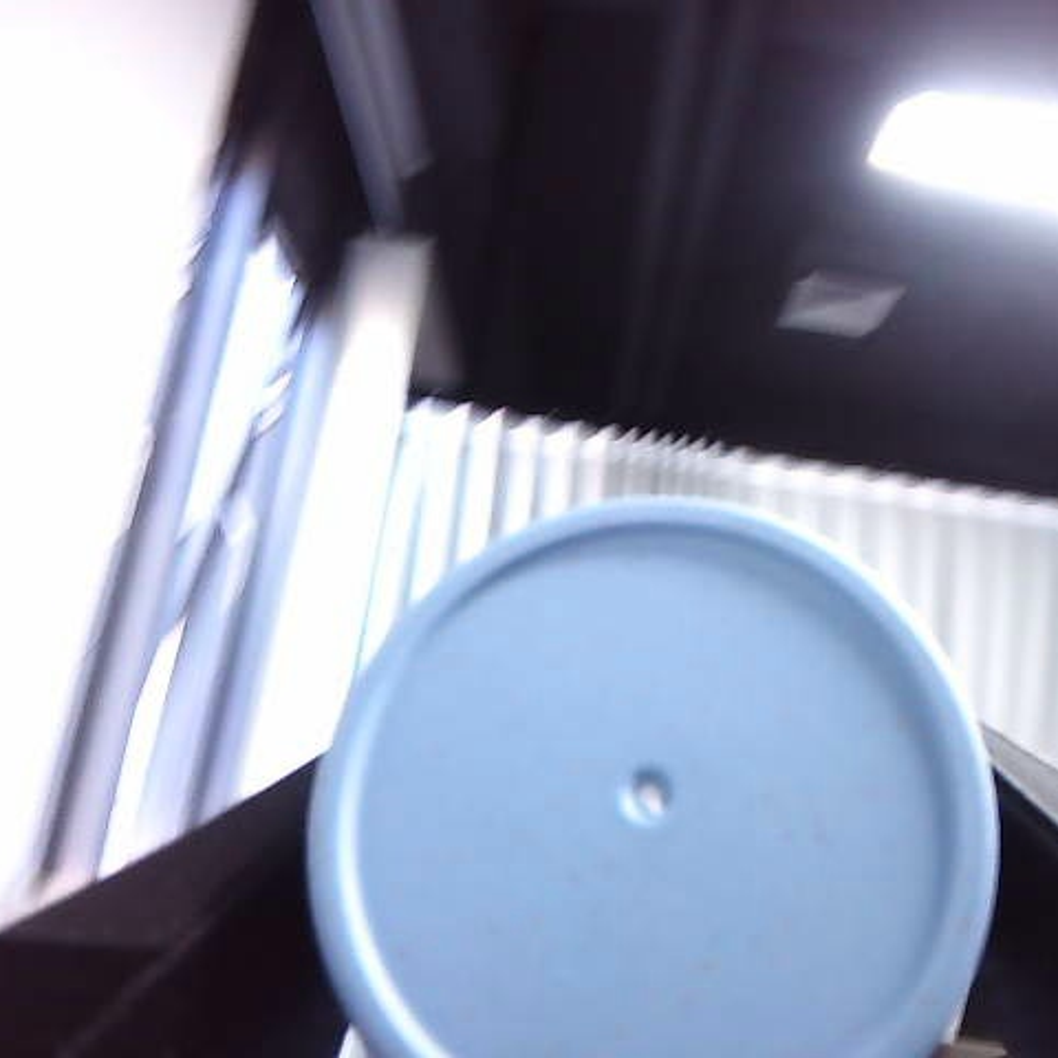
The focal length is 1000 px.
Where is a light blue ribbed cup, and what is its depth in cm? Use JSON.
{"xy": [653, 803], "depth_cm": 8.6}
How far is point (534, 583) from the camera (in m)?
0.093
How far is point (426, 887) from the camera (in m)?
0.083
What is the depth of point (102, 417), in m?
1.358
